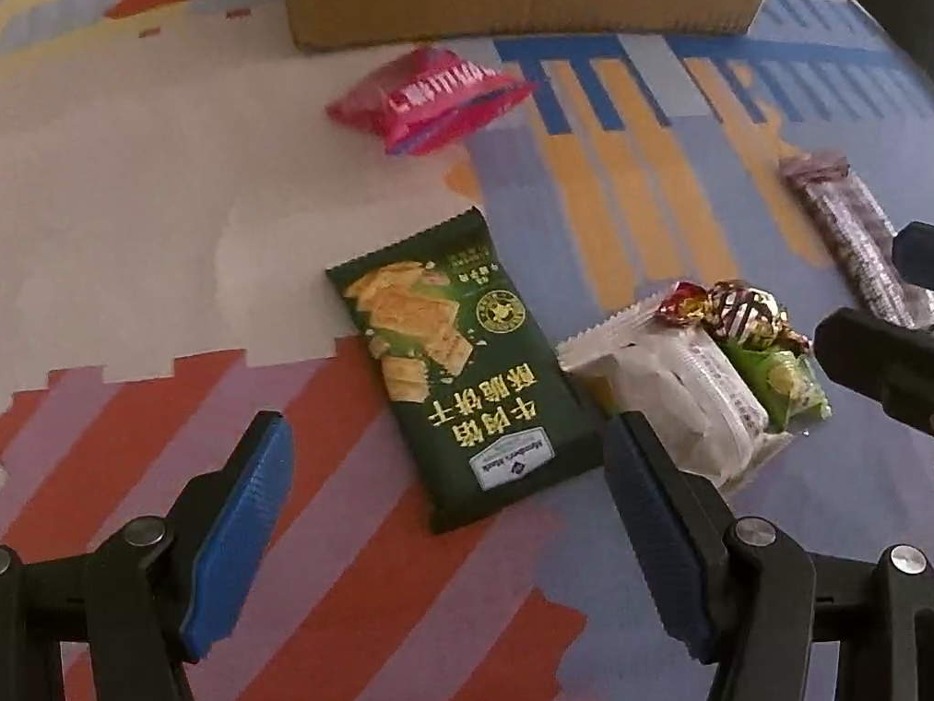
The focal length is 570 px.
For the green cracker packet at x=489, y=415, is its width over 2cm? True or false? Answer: true
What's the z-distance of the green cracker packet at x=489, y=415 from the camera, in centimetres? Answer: 14.3
